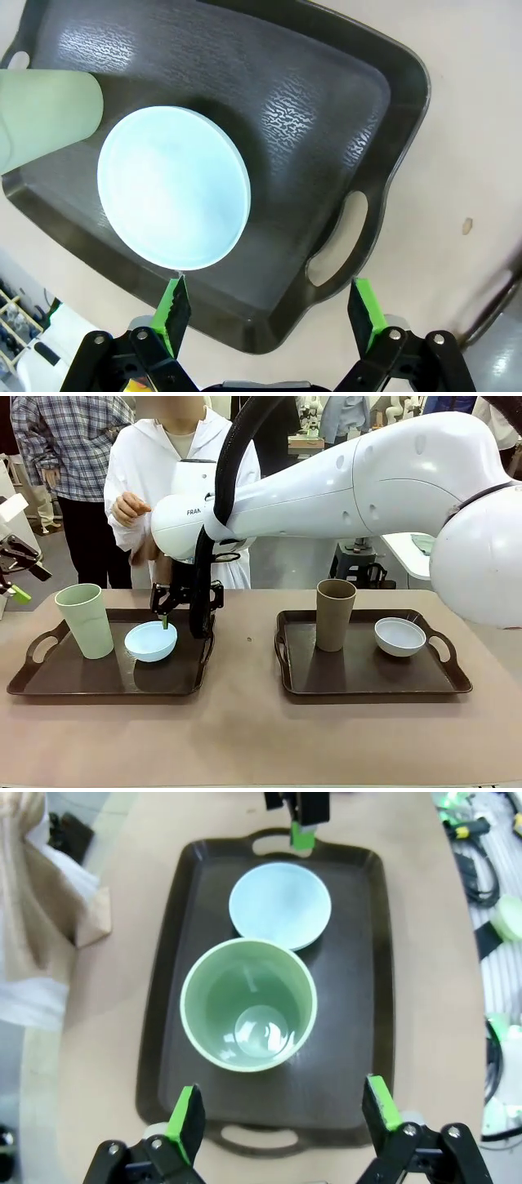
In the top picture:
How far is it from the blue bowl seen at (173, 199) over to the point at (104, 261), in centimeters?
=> 15.8 cm
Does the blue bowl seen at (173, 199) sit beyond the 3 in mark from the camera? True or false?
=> True
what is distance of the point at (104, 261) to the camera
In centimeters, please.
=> 28.0 cm
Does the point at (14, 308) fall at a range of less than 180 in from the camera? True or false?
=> True
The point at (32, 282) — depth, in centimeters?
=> 192.0 cm
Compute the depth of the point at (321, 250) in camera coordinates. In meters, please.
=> 0.233 m
